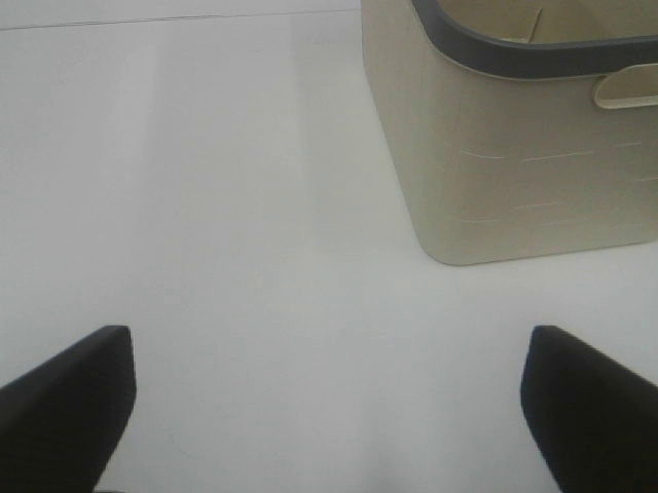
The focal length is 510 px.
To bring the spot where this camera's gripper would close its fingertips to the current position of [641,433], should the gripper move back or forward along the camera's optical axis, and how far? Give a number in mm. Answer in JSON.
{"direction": "back", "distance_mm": 40}

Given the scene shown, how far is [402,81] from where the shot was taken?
15.52 inches

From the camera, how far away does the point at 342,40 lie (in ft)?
2.092

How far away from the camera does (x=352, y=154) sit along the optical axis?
50.9 cm

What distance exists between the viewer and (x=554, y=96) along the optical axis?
276 millimetres

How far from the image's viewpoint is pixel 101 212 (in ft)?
1.544

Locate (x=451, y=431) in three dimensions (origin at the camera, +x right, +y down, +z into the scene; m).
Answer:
(0.081, 0.134, 0.339)

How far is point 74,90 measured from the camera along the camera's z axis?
0.587 m

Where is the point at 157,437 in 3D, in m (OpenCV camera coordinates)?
(-0.113, 0.138, 0.344)

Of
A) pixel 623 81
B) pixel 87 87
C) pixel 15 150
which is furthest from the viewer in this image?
pixel 87 87

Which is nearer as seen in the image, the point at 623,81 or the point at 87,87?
the point at 623,81

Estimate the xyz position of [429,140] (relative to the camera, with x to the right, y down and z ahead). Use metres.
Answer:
(0.067, -0.059, 0.343)

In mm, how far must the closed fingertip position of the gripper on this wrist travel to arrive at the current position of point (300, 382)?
256

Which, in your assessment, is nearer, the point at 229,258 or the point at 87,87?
the point at 229,258

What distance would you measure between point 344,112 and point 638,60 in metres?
0.327

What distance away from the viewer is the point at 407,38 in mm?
358

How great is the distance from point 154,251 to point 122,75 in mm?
271

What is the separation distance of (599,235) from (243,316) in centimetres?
28.7

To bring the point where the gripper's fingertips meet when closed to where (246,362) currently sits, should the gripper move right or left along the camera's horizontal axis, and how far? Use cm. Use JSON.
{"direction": "left", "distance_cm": 6.0}

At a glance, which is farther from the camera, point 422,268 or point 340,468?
point 422,268

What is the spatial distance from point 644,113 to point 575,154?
0.136 feet

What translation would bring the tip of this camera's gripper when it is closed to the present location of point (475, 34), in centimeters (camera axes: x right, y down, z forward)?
(7.3, -12.9, 13.9)

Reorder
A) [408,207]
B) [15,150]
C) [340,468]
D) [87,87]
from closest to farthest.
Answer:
[340,468]
[408,207]
[15,150]
[87,87]

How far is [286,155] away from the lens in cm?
51.0

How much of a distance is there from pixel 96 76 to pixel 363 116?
0.318 meters

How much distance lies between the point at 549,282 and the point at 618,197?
84 mm

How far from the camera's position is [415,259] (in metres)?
0.428
